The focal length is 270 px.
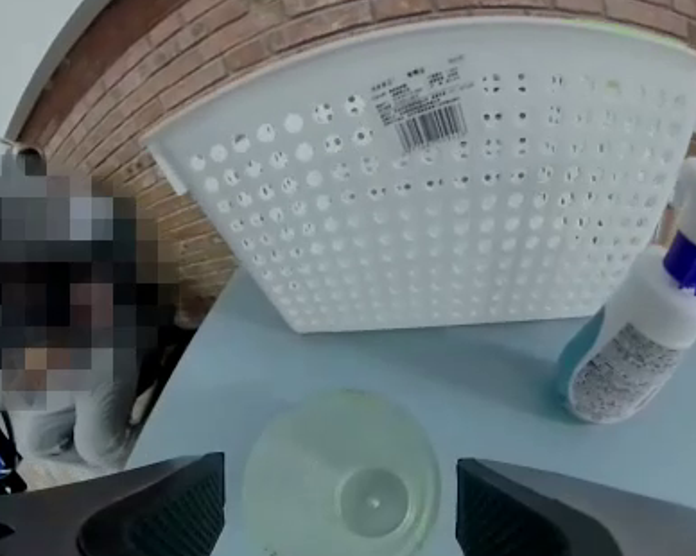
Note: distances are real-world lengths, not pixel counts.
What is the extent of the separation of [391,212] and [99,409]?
861 mm

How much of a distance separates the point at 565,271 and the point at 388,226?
14.0 cm

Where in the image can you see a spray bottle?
(648, 334)

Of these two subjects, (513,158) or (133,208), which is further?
(133,208)

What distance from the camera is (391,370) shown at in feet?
0.743

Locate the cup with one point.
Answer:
[339, 494]

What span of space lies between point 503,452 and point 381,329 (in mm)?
147

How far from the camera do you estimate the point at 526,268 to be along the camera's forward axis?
0.604 ft

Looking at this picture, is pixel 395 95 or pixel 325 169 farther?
pixel 325 169

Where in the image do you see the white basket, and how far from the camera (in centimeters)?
(476, 191), 15.4 centimeters

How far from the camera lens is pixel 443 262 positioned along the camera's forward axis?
7.60 inches

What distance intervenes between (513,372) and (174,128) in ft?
0.971

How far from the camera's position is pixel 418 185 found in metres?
0.158

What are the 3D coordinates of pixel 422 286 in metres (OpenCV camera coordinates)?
(0.058, 0.005, 0.210)

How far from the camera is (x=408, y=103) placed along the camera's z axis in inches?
5.01

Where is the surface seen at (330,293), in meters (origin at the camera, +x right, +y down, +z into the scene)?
(-0.014, 0.013, 0.229)

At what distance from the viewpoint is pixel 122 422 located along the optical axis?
0.555 meters

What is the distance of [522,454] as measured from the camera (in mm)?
151

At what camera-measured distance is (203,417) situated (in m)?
0.223

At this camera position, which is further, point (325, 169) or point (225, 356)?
point (225, 356)
